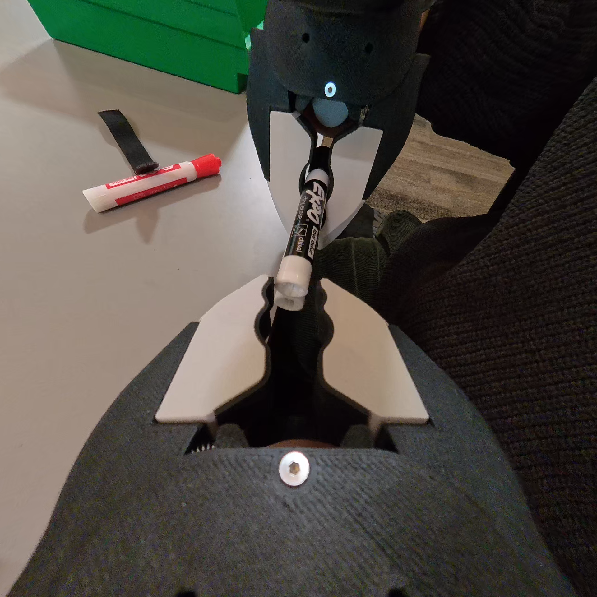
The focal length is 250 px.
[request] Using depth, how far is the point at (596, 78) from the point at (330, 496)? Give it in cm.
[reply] 25.4 cm
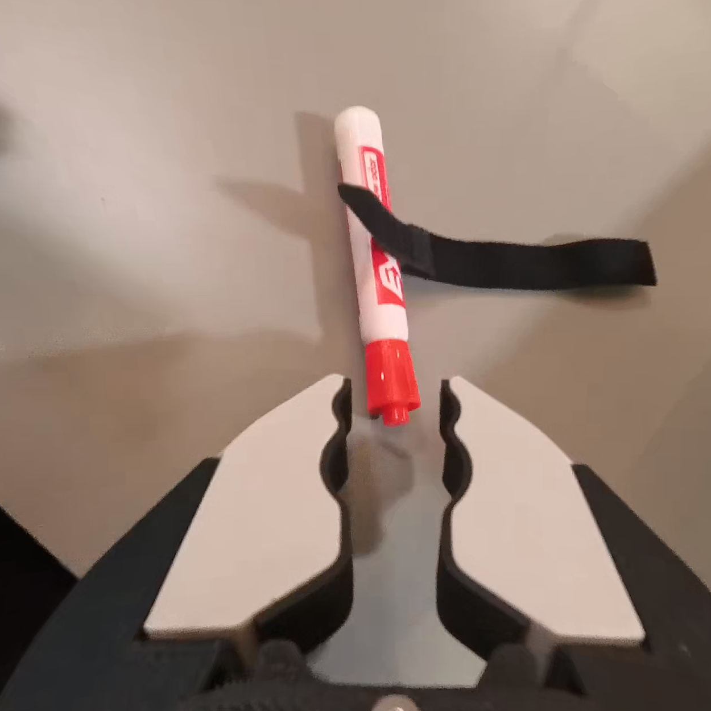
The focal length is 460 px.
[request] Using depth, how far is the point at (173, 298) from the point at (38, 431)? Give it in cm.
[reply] 5.7 cm
